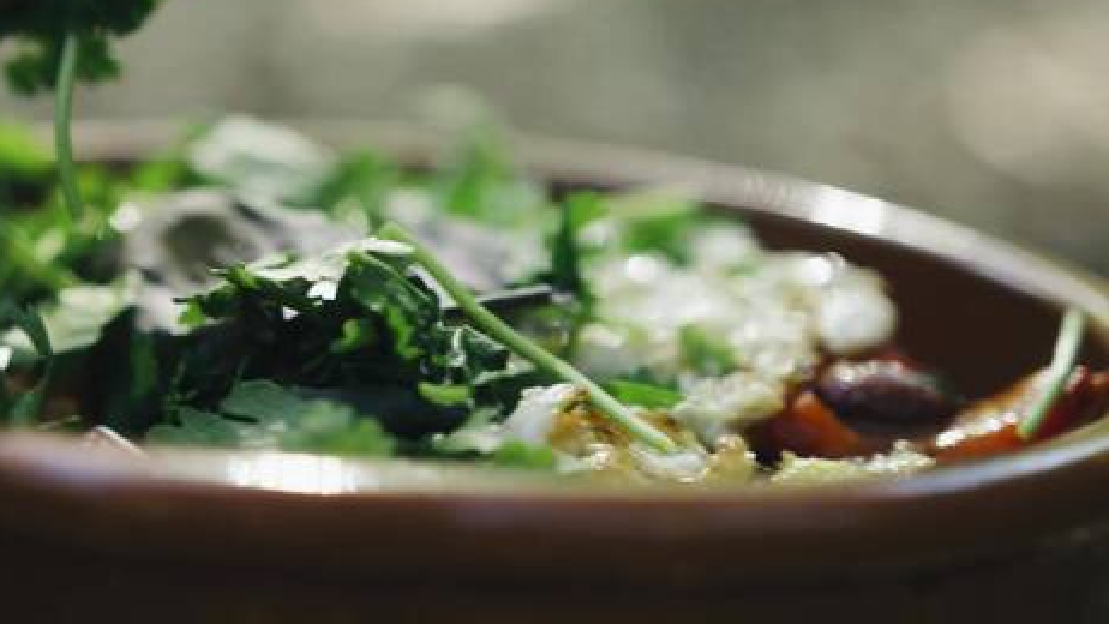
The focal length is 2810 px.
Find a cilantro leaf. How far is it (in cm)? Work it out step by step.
Position in the image: (277, 423)
Endpoints: (150, 430), (394, 440)
Span in pixels = sqrt((394 - 150)^2 + (440 - 430)^2) = 244 px
Actual span: about 2.5 cm
Depth = focal length * actual span / span in pixels = 2810 * 2.5 / 244 = 28.8 cm
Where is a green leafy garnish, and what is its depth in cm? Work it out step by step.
Position in the image: (349, 334)
Endpoints: (190, 301), (502, 368)
Span in pixels = sqrt((502 - 190)^2 + (368 - 301)^2) = 319 px
Actual span: about 3.4 cm
Depth = focal length * actual span / span in pixels = 2810 * 3.4 / 319 = 29.9 cm
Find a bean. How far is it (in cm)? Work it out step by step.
Position in the image: (884, 392)
Endpoints: (817, 382), (956, 406)
Span in pixels = sqrt((956 - 817)^2 + (406 - 382)^2) = 141 px
Actual span: about 1.7 cm
Depth = focal length * actual span / span in pixels = 2810 * 1.7 / 141 = 33.9 cm
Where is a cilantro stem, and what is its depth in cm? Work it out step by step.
Position in the image: (526, 344)
Endpoints: (380, 229), (673, 450)
Span in pixels = sqrt((673 - 380)^2 + (450 - 229)^2) = 367 px
Actual span: about 4.0 cm
Depth = focal length * actual span / span in pixels = 2810 * 4.0 / 367 = 30.6 cm
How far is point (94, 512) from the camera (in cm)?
25.1
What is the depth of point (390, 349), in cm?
30.2
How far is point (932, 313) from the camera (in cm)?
40.0
